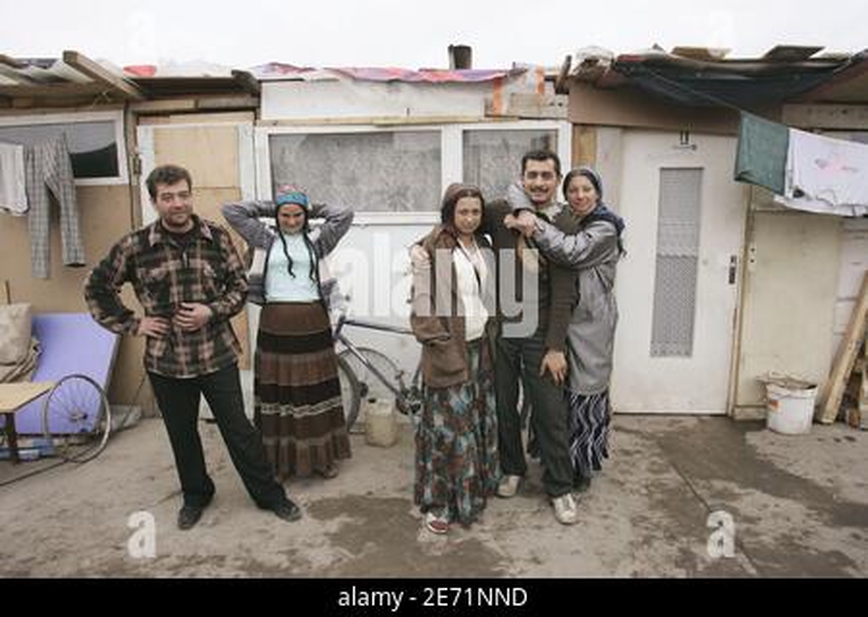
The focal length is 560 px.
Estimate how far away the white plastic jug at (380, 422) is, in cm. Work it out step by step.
Opposite edges: (380, 398), (380, 447)
Physical span ≈ 38.7 cm
Apparent span = 447 − 398 = 49 px
Depth = focal length × physical span / apparent span = 560 × 38.7 / 49 = 442.3 cm
